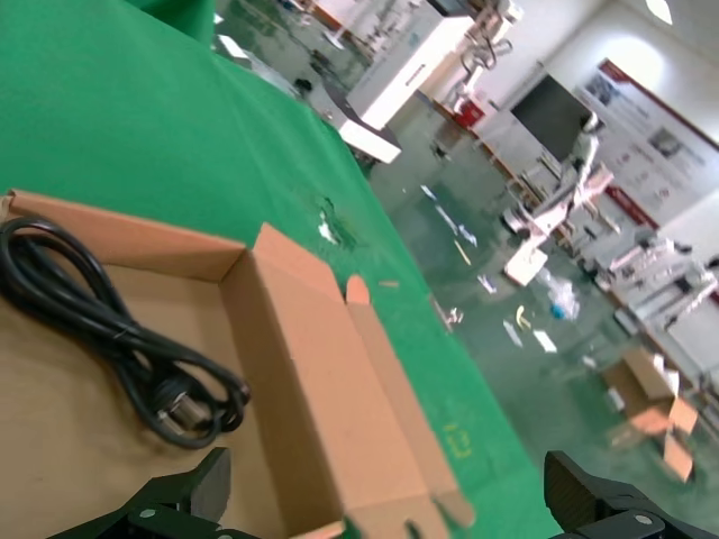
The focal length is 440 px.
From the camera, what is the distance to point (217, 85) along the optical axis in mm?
695

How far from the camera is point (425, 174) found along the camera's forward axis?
181.36 inches

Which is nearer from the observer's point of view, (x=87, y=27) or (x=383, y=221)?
(x=87, y=27)

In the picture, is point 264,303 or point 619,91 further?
point 619,91

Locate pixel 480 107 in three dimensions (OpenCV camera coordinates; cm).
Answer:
(189.0, -264.2, 700.3)

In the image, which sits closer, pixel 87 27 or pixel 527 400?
pixel 87 27

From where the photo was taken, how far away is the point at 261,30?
4.024m

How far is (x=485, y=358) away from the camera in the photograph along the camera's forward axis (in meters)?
2.566

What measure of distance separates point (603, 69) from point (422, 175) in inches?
164.04

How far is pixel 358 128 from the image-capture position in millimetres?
2944

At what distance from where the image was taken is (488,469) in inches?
20.31

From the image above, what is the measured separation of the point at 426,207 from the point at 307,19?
3.365 metres

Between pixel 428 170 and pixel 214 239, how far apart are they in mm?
4707

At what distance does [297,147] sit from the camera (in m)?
0.759

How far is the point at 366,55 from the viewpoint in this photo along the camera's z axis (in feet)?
20.493

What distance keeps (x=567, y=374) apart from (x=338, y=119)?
2.564m

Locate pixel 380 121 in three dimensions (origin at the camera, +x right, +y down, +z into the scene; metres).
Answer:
(0.131, -1.070, 3.122)

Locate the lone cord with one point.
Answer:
(114, 337)
